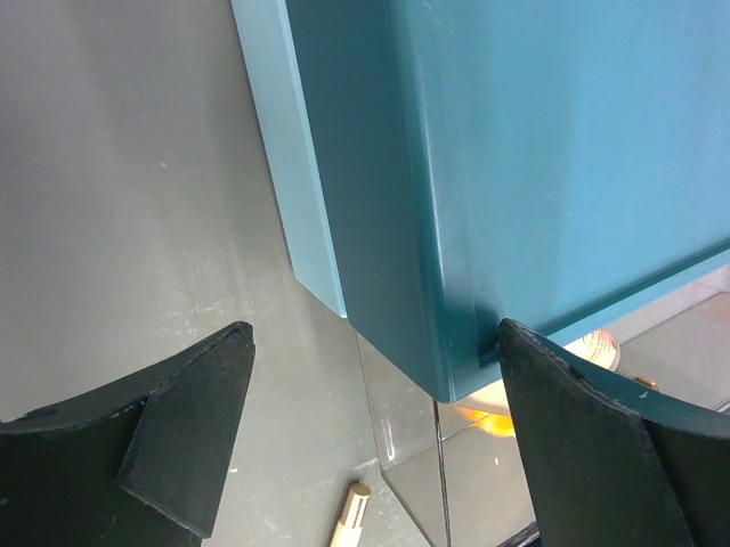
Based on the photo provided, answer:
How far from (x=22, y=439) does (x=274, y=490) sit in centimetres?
29.7

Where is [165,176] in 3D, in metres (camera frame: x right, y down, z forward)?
(-0.108, -0.052, 0.234)

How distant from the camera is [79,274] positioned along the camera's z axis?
0.746 feet

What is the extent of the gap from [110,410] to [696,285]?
59.2 centimetres

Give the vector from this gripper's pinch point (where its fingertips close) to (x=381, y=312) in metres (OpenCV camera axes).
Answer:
(0.003, -0.004, 0.026)

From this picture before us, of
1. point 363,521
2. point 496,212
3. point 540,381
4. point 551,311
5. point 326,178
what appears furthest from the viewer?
point 363,521

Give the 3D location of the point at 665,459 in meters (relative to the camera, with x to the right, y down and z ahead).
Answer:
(0.042, 0.026, 0.063)

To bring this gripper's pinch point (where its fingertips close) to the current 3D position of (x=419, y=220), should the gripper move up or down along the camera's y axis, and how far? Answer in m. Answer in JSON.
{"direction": "up", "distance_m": 0.035}

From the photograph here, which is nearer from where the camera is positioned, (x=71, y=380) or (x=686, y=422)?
(x=686, y=422)

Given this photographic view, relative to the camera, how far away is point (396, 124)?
12.7cm

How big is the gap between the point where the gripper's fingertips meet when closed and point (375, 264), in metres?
0.03

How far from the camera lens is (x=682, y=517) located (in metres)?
0.06

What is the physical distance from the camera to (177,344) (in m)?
0.26

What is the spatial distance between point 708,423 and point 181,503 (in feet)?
0.33

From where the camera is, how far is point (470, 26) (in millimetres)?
118

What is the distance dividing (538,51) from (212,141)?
0.17 meters

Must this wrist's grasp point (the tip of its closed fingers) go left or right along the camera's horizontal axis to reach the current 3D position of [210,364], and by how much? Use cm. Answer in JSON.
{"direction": "left", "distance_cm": 4.2}

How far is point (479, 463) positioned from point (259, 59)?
0.38 meters

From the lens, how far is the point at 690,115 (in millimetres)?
167

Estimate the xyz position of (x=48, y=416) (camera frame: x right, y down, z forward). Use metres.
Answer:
(-0.054, 0.024, 0.073)

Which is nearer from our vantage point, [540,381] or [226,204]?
[540,381]

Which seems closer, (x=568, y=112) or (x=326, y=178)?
(x=568, y=112)

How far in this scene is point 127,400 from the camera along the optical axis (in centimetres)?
8.3

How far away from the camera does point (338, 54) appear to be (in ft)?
0.48

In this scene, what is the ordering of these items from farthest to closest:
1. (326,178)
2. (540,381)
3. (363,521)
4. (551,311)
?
(363,521), (326,178), (551,311), (540,381)

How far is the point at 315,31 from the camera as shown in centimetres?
15.8
